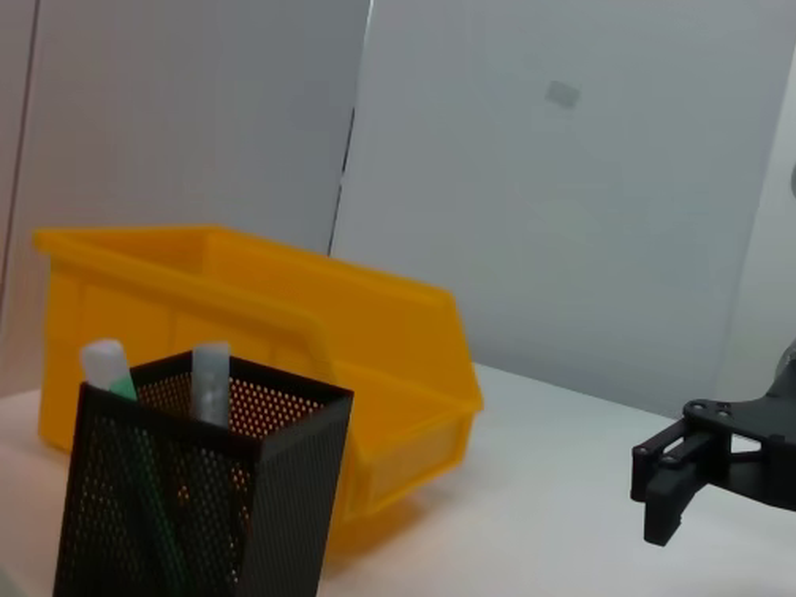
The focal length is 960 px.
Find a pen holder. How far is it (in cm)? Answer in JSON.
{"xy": [195, 531], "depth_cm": 33.5}
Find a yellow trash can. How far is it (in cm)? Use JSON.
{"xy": [163, 290], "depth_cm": 48.4}
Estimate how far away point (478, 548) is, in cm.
51.3
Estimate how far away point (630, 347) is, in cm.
94.1
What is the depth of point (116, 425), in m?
0.329
